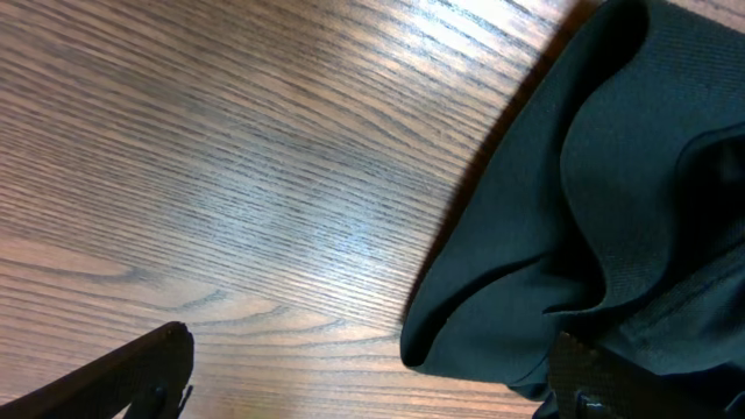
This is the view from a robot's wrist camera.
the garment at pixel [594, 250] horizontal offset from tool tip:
0.099 meters right.
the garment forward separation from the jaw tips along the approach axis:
0.072 meters.
